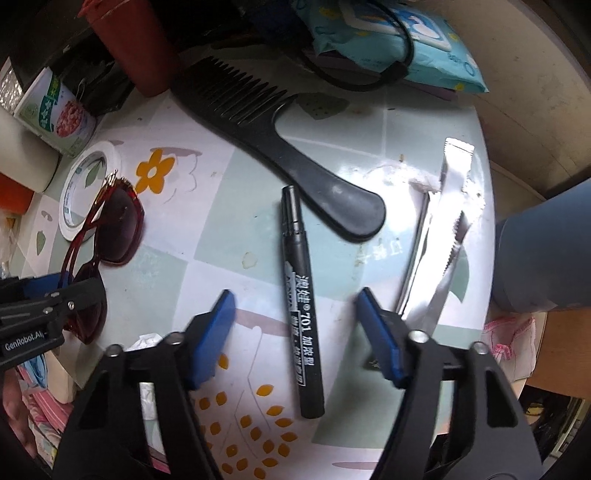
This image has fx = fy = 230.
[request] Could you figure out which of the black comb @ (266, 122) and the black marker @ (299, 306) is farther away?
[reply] The black comb is more distant.
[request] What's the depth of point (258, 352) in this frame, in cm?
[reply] The camera is 11.7cm from point (258, 352).
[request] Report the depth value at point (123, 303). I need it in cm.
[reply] It's about 12.6cm away.
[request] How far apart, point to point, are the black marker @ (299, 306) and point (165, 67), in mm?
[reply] roughly 242mm
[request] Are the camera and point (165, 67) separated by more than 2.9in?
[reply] yes
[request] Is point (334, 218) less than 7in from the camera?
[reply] yes
